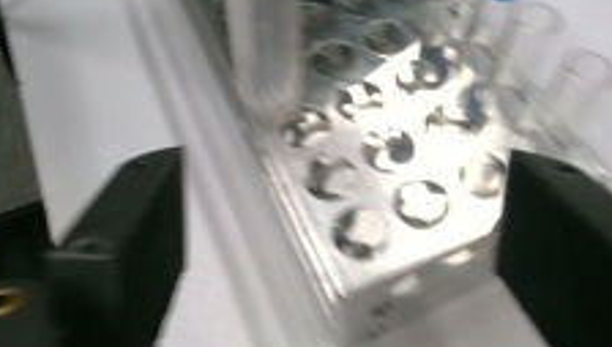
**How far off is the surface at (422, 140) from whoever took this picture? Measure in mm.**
Depth: 212 mm.

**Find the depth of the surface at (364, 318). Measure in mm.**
220 mm, roughly.

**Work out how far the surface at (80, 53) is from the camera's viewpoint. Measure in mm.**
Depth: 338 mm.

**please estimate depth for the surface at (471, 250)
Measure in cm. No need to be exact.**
Depth: 20 cm.

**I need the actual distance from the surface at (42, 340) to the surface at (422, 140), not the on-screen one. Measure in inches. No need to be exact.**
About 7 in apart.

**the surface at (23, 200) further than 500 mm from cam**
yes

